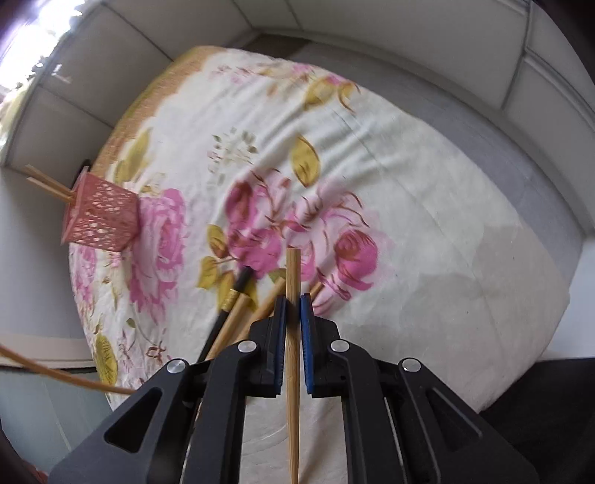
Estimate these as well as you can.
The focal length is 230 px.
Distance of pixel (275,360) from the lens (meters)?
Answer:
0.067
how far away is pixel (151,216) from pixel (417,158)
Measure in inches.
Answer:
11.8
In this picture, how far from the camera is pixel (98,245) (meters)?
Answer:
0.236
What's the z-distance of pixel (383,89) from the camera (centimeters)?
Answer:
50.9
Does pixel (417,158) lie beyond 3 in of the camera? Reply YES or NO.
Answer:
YES
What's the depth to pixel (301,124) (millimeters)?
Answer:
189
